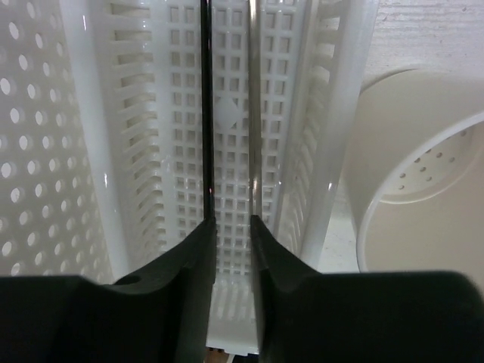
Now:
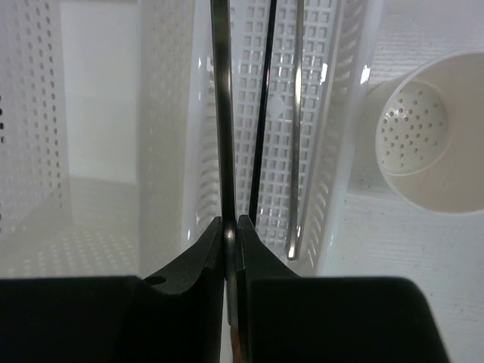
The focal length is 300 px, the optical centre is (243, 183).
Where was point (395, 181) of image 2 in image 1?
[391, 210]
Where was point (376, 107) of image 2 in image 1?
[365, 163]
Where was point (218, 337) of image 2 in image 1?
on the gripper
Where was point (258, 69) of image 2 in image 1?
[194, 59]
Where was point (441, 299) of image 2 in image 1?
hidden
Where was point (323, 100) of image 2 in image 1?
[293, 103]
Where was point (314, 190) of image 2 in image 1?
[284, 220]
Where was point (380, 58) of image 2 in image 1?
[380, 37]
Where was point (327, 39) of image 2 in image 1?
[298, 8]
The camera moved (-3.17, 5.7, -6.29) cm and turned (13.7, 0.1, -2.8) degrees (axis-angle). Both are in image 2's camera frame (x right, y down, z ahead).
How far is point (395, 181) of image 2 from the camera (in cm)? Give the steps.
Same point in image 1: (391, 210)
Lens distortion: small
With the camera's turn undone = (391, 210) rotated by (-13.7, -0.1, 2.8) degrees = (395, 293)
Parallax in y = 293 − 181 = 112 px
Pixels from centre = 293 − 183 = 110 px
Depth = (focal length × move down − pixels from centre × move ahead) ÷ parallax = (300 × 5.7 − 110 × (-6.29)) ÷ 112 = (1710 − (-691.9)) ÷ 112 = 2401.9 ÷ 112 = 21.4 cm
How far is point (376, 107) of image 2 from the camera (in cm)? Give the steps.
Same point in image 1: (365, 163)
Lens distortion: small
With the camera's turn undone = (365, 163) rotated by (-13.7, -0.1, 2.8) degrees = (365, 241)
Parallax in y = 241 − 107 = 134 px
Pixels from centre = 241 − 183 = 58 px
Depth = (focal length × move down − pixels from centre × move ahead) ÷ parallax = (300 × 5.7 − 58 × (-6.29)) ÷ 134 = (1710 − (-364.82)) ÷ 134 = 2074.82 ÷ 134 = 15.5 cm
